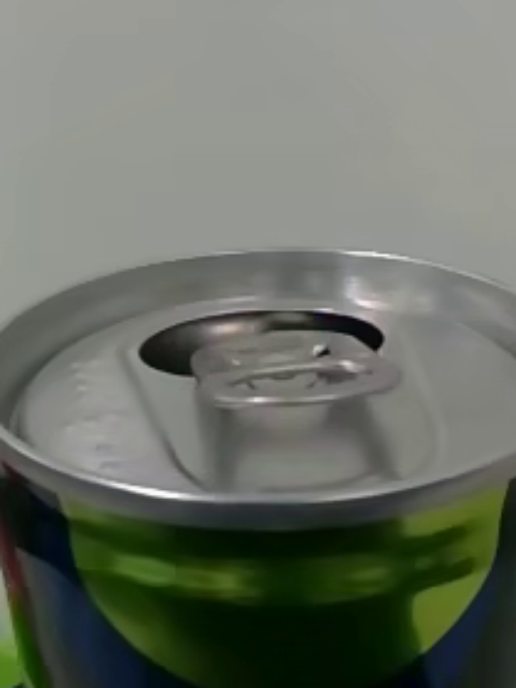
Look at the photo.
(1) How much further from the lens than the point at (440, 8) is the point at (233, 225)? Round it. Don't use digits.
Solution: Four centimetres
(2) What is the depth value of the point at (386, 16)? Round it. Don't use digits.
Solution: Twenty-two centimetres
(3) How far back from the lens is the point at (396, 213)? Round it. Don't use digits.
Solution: Twenty-four centimetres
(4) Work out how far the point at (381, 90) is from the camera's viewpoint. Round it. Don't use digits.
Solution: Twenty-three centimetres
